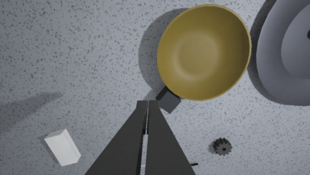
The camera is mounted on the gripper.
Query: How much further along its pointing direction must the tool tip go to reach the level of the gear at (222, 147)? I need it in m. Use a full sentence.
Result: Looking down the gripper's axis, the fingertips are behind the gear at (222, 147) by 0.093 m.
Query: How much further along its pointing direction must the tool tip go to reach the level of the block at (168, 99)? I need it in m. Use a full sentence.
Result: Looking down the gripper's axis, the fingertips are behind the block at (168, 99) by 0.096 m.
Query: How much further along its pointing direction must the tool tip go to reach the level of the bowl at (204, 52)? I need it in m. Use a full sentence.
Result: Looking down the gripper's axis, the fingertips are behind the bowl at (204, 52) by 0.143 m.
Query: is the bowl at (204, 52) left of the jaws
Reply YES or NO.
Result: NO
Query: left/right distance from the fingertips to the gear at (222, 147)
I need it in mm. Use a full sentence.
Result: Measured sideways from the fingers, the position of the gear at (222, 147) is 152 mm right.
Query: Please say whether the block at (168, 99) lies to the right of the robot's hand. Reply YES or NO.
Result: YES
